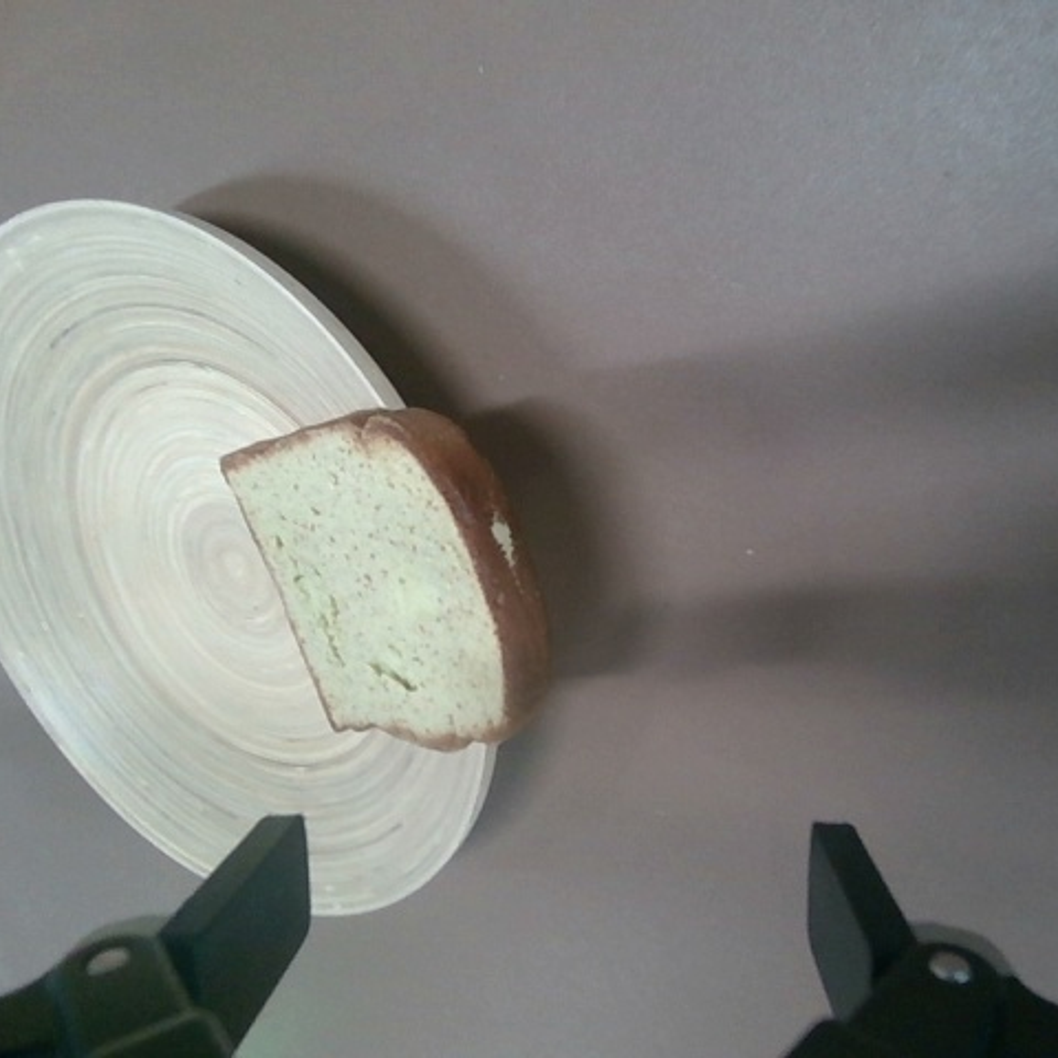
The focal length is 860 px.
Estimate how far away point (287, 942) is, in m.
0.143
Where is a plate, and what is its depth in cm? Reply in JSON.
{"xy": [120, 342], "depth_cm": 33.4}
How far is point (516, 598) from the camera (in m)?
0.239
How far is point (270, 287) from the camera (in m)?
0.269
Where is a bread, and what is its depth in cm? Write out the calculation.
Pixel: (380, 519)
Edge pixels: (337, 422), (474, 742)
Apparent span = sqrt((474 - 337)^2 + (742 - 422)^2) = 348 px
Physical span ≈ 10.6 cm
Depth = focal length * physical span / apparent span = 860 * 10.6 / 348 = 26.2 cm
